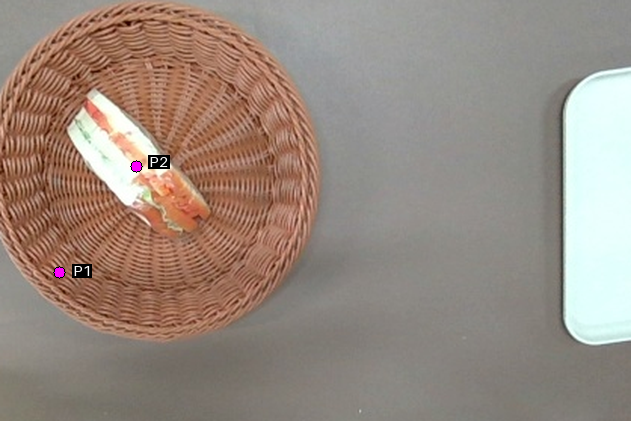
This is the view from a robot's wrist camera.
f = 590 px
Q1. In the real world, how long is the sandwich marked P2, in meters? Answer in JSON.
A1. {"answer_m": 0.147}

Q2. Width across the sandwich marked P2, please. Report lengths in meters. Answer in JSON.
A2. {"answer_m": 0.055}

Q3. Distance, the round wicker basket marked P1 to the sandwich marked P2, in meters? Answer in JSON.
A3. {"answer_m": 0.131}

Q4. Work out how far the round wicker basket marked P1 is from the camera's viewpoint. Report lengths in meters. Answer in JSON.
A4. {"answer_m": 0.552}

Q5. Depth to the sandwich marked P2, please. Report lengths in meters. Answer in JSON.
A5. {"answer_m": 0.501}

